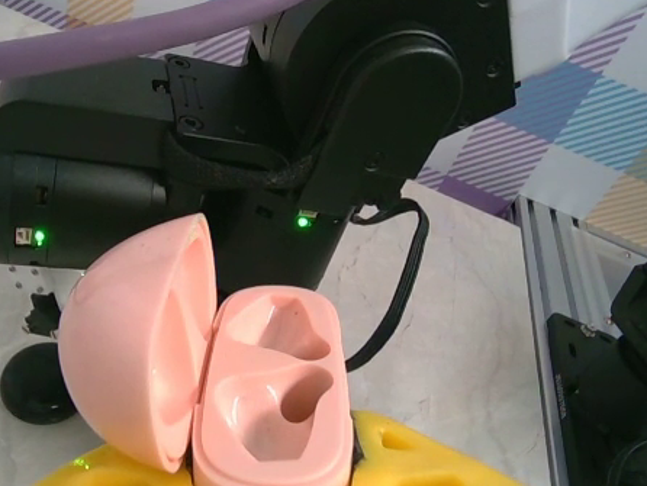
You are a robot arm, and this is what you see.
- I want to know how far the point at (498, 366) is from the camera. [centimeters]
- 47.7 cm
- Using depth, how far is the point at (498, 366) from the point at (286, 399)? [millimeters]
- 431 mm
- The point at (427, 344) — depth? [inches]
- 18.3 in
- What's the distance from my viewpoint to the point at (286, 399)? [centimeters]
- 8.0 cm
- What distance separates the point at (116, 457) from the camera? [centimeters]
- 6.9 cm
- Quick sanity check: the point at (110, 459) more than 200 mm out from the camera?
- no
